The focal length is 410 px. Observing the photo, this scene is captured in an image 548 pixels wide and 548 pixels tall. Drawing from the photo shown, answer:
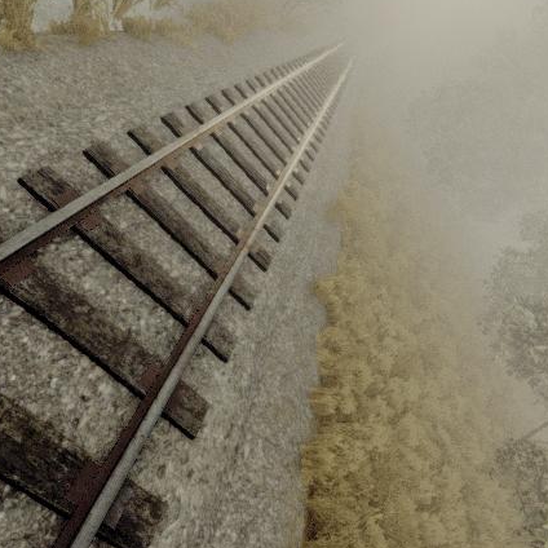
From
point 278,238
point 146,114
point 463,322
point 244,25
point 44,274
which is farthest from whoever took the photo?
point 463,322

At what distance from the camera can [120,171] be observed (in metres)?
4.72

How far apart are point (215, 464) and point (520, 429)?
1384 cm

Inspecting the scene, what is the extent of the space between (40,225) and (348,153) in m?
14.2

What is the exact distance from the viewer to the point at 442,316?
562 inches

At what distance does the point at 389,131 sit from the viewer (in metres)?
32.3

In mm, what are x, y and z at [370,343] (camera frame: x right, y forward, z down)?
(1966, 8320, 1440)

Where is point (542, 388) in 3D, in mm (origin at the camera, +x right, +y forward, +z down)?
(10666, 16017, 4595)

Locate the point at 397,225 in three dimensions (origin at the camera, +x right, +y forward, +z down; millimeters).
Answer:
(4554, 15469, -1709)

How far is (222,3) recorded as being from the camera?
1439 cm

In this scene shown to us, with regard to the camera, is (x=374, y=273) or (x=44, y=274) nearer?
(x=44, y=274)

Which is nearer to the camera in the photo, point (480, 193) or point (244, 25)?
point (244, 25)

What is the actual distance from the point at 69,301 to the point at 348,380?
437cm

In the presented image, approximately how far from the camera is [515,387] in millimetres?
16301

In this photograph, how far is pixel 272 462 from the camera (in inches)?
163

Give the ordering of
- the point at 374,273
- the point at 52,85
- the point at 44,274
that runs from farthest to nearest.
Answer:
the point at 374,273
the point at 52,85
the point at 44,274

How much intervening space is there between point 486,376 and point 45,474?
14611 mm

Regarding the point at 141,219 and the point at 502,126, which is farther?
the point at 502,126

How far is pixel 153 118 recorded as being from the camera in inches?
240

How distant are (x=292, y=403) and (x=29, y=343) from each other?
3.05m

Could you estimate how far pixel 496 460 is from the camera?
397 inches
